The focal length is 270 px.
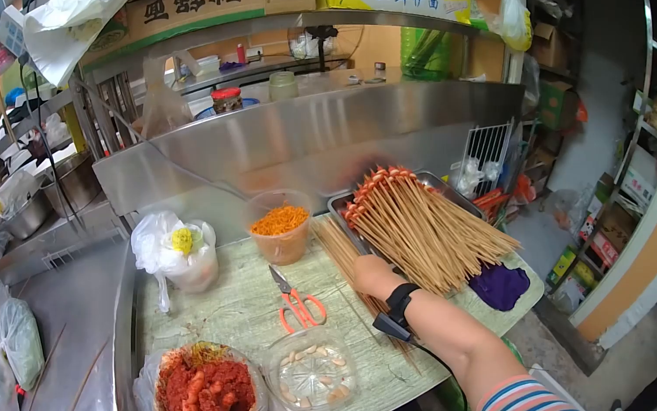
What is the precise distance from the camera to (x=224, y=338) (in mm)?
480

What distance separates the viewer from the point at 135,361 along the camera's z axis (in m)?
0.40

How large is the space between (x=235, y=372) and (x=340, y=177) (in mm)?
590

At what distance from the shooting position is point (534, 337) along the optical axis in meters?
0.87

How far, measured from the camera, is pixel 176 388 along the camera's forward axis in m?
0.33

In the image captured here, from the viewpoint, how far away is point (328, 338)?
48.2cm

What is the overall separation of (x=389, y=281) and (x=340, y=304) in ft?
0.50

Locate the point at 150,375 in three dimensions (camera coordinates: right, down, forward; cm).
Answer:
(-35.1, 33.5, 36.3)

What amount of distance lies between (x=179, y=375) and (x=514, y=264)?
81.2cm

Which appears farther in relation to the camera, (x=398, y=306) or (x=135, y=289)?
(x=135, y=289)

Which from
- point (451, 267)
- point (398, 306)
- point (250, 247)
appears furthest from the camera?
point (250, 247)

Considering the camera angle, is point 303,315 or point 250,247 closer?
point 303,315

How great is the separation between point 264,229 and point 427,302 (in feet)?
1.28

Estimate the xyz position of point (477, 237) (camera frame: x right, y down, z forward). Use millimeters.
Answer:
(371, 75, 592)

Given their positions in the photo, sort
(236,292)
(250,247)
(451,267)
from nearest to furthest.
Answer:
1. (451,267)
2. (236,292)
3. (250,247)

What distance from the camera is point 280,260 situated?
628 millimetres

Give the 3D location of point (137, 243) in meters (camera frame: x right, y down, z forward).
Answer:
(-0.409, 0.079, 0.465)

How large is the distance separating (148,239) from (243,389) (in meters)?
0.36

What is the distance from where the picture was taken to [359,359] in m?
0.45

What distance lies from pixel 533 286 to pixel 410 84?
4.373 ft

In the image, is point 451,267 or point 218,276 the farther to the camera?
point 218,276

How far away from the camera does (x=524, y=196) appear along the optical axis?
1.69m

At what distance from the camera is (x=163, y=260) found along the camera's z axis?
47.1 centimetres
